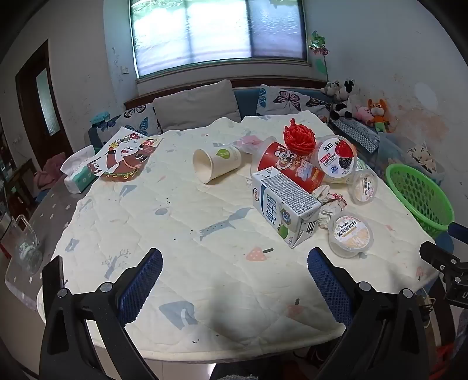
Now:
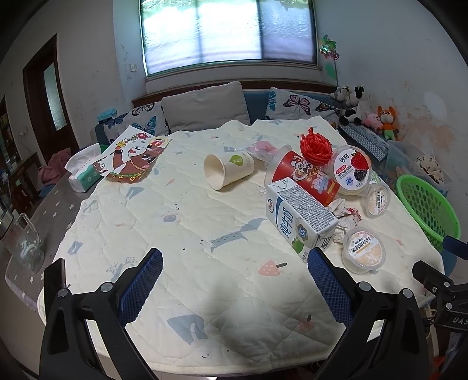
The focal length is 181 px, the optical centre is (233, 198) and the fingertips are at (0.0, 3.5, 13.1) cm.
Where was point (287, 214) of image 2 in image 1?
[271, 201]
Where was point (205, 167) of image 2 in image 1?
[194, 162]
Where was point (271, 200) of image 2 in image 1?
[256, 189]
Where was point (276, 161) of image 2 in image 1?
[260, 152]
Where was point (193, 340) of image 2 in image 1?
[184, 325]
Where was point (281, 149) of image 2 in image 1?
[265, 141]
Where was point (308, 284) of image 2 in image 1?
[295, 269]
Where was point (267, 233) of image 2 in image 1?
[253, 221]
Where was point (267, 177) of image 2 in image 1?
[252, 168]
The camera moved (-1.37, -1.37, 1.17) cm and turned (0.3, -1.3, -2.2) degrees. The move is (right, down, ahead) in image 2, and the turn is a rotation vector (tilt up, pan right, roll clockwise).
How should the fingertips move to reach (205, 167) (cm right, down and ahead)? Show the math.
In image 1: (194, 162)
Lens distortion: small
Corrected for the turn = (194, 162) rotated by (-0.3, 1.3, 2.2) degrees = (200, 162)
Parallax in x = 200 − 205 = -5 px, too small to triangulate
Depth ≈ 35.4 cm
Right of the camera ≈ -5.5 cm
Down from the camera ≈ -6.3 cm
Offset = (right, down, depth) − fingertips = (-5.5, -6.3, 35.4) − (0.0, 3.5, 13.1) = (-5.5, -9.8, 22.3) cm
Between the fingers? no
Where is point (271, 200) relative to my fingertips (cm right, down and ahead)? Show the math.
In image 1: (256, 189)
Lens distortion: small
Corrected for the turn = (256, 189) rotated by (-0.3, 1.3, 2.2) degrees = (260, 191)
Parallax in x = 260 − 271 = -11 px
Pixels from centre = 260 − 233 = 27 px
Depth = (focal length × move right − pixels from centre × move ahead) ÷ parallax = (181 × (-1.37) − 27 × 1.17) ÷ (-11) = (-247.97 − 31.59) ÷ (-11) = -279.56 ÷ (-11) = 25.4 cm
Right of the camera = (x − centre x) × depth ÷ focal length = (271 − 233) × 25.4 ÷ 181 = 5.3 cm
Down from the camera = (y − centre y) × depth ÷ focal length = (200 − 198) × 25.4 ÷ 181 = 0.3 cm
Offset = (right, down, depth) − fingertips = (5.3, 0.3, 25.4) − (0.0, 3.5, 13.1) = (5.3, -3.2, 12.3) cm
Between the fingers? no
